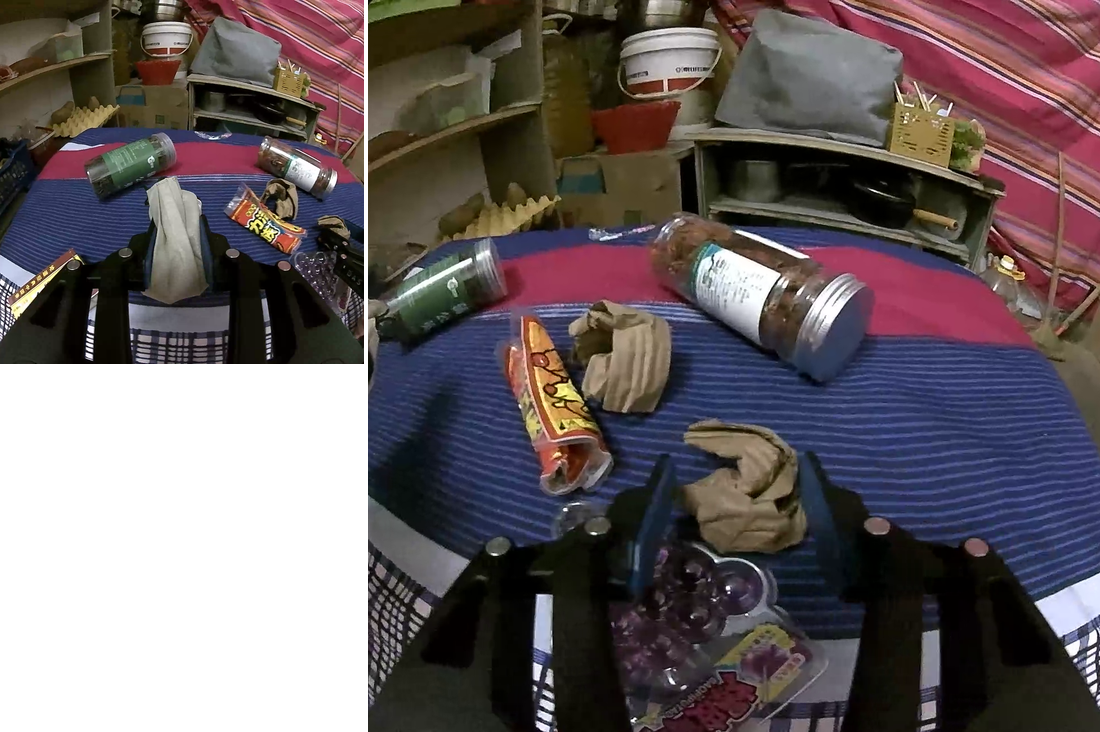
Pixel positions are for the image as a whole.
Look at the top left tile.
Prompt: Which one's nearer, the striped tablecloth located at (72, 201) or the grey crumpled cloth-like bag located at (175, 240)?
Response: The grey crumpled cloth-like bag

Prompt: Check whether the distance from the camera to the spot at pixel (166, 241) is below 4.1 cm.
Response: Nope

Prompt: please estimate depth for the spot at pixel (124, 181)
Response: About 22.1 cm

Prompt: Which has the lower depth value, the spot at pixel (242, 229) or the spot at pixel (216, 74)?
Response: The spot at pixel (242, 229)

